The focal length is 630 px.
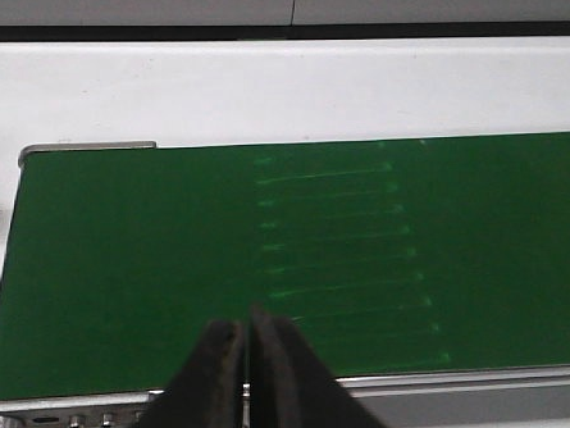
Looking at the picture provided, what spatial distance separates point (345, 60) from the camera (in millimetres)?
535

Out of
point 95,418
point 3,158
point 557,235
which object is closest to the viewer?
point 95,418

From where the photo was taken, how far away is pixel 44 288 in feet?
1.008

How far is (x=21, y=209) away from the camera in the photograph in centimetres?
33.6

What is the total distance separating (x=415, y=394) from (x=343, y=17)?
349mm

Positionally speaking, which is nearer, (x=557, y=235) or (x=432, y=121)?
(x=557, y=235)

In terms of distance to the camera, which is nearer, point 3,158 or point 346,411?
point 346,411

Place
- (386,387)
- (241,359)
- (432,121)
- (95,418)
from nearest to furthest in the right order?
1. (241,359)
2. (95,418)
3. (386,387)
4. (432,121)

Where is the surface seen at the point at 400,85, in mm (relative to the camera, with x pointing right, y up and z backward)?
(94, 105, -522)

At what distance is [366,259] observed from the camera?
333mm

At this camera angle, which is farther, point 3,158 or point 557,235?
point 3,158

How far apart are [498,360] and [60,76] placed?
38.7 centimetres

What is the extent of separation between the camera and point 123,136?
466 millimetres

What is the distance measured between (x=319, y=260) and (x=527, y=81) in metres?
0.304

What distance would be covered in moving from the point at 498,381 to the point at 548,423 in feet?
0.264

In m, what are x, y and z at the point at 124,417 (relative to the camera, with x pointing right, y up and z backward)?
(-0.072, -0.092, -0.281)

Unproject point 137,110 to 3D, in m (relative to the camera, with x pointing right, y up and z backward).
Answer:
(-0.114, 0.080, -0.482)

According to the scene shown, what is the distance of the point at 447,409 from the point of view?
341mm

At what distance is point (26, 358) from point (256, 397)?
212 millimetres

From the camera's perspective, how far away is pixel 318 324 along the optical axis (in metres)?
0.307

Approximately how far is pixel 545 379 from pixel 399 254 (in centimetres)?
9.0

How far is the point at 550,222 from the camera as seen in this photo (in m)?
0.358

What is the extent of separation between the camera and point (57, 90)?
48.9cm
